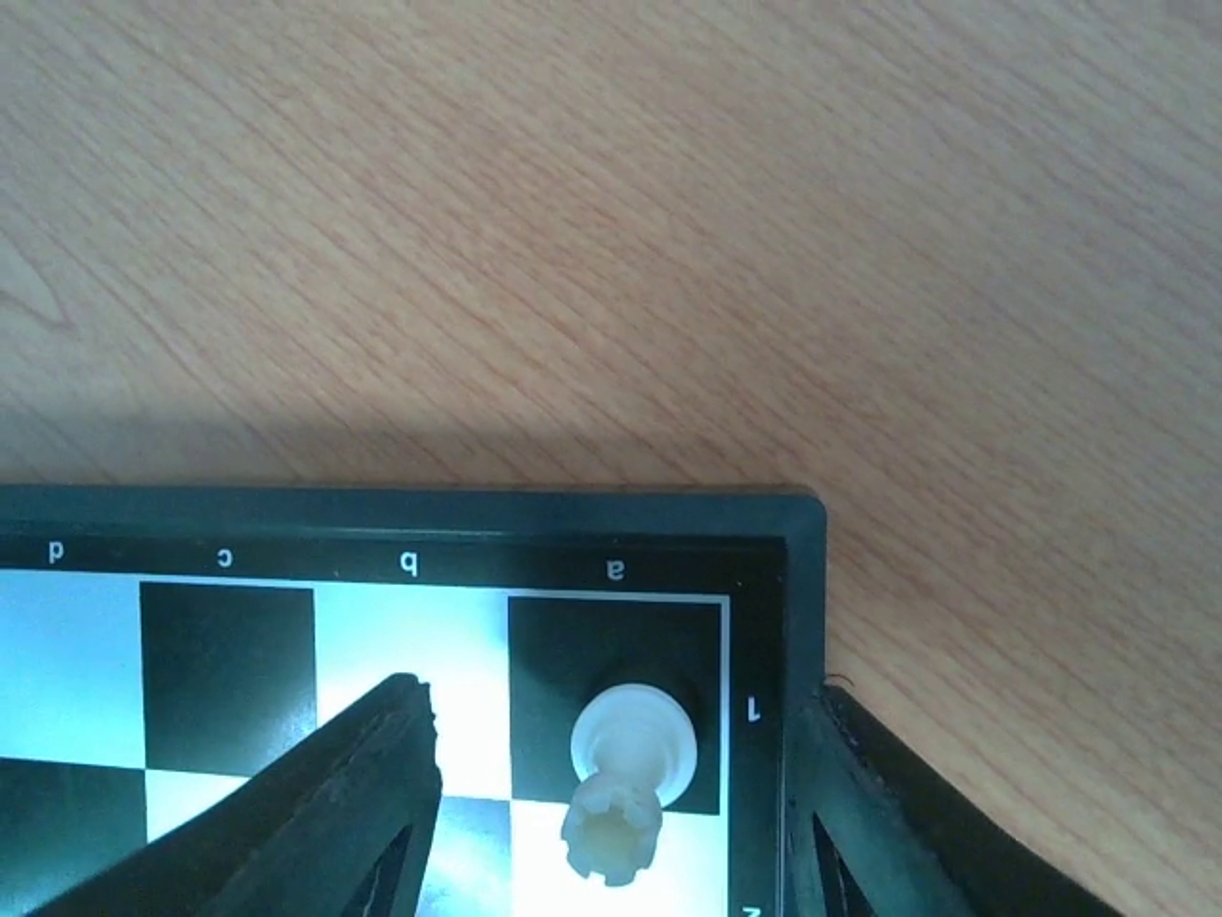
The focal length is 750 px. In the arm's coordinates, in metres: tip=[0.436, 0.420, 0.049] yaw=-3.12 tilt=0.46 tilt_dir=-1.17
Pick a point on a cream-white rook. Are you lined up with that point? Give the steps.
Cream-white rook: at (634, 736)
Spot straight below the gripper: (623, 715)
Offset right in the image ≈ 0.001 m
Offset up in the image ≈ -0.003 m
Image right, in the arm's axes = (cos(yaw), sin(yaw)) = (cos(-3.12), sin(-3.12)) = (-1.000, -0.022)
Image up, in the arm's axes = (-sin(yaw), cos(yaw)) = (0.022, -1.000)
Move = offset right · image right + offset up · image up = 0.001 · (-1.000, -0.022) + (-0.003) · (0.022, -1.000) = (-0.001, 0.003) m
New position = tip + move = (0.436, 0.420) + (-0.001, 0.003) = (0.435, 0.423) m
Distance to move = √((-0.001)² + 0.003²) = 0.003 m
Lined up (within 0.02 m)? 0.003 < 0.02, so yes
